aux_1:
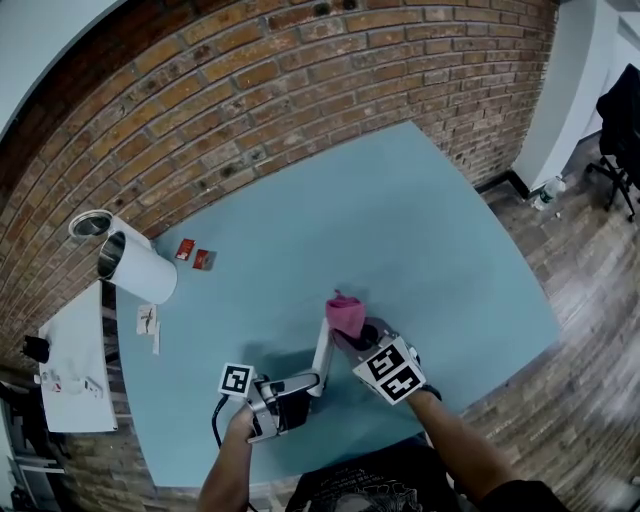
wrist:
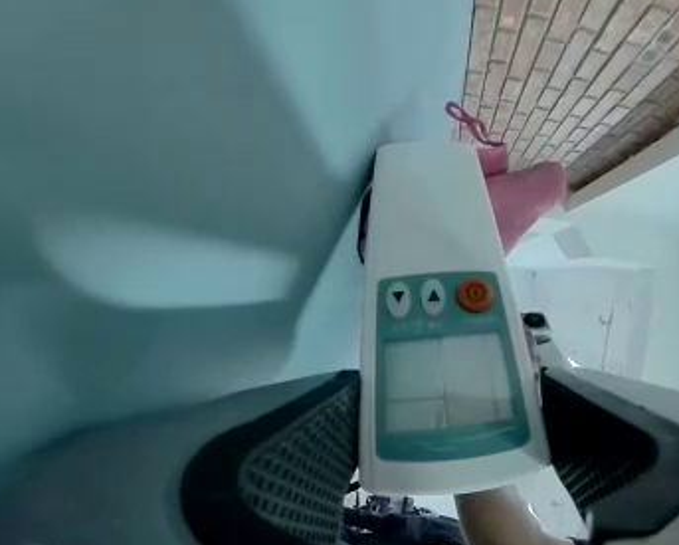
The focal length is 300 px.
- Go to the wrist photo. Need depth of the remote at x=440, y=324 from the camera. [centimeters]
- That's 9.5 centimetres.
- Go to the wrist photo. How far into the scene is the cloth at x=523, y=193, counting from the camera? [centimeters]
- 14.2 centimetres, roughly.
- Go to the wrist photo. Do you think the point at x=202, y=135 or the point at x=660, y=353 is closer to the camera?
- That would be the point at x=202, y=135.
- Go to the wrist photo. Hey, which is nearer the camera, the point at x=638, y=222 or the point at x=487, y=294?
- The point at x=487, y=294 is in front.
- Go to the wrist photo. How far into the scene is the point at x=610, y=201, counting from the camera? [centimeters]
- About 89.9 centimetres.
